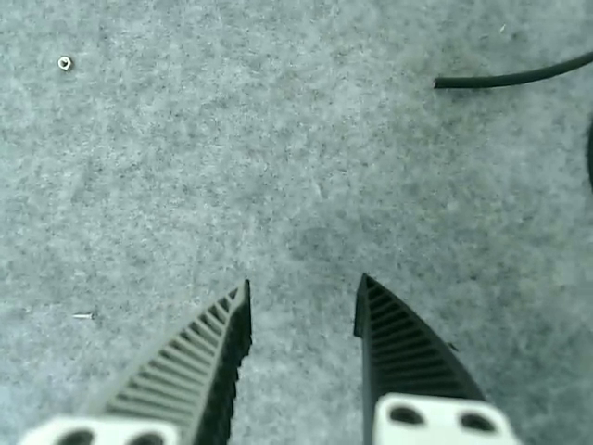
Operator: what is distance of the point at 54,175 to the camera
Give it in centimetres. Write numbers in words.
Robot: Eighteen centimetres
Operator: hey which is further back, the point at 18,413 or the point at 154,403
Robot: The point at 18,413
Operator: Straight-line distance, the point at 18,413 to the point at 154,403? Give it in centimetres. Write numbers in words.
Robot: Thirteen centimetres
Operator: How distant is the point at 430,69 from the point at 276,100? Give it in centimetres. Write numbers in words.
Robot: Six centimetres
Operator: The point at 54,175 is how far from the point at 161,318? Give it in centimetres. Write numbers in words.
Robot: Eight centimetres
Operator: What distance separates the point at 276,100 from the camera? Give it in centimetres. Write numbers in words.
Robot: Seventeen centimetres
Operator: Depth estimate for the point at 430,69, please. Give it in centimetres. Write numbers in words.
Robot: Seventeen centimetres
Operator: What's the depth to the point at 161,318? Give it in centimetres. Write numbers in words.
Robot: Seventeen centimetres
